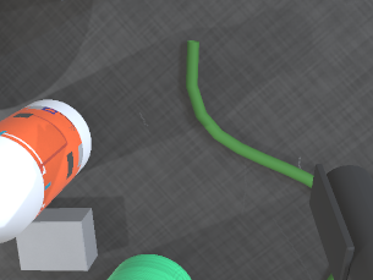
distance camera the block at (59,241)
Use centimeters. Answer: 34.5cm.
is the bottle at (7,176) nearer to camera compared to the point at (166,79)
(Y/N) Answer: Y.
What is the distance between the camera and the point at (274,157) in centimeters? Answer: 33.2cm or so.
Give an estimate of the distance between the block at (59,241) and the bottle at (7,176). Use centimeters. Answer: Around 9.5cm.
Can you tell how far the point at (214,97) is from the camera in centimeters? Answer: It's roughly 32.7cm from the lens.
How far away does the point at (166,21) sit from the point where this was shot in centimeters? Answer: Estimated at 31.9cm.
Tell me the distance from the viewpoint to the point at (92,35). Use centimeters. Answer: Looks like 32.8cm.
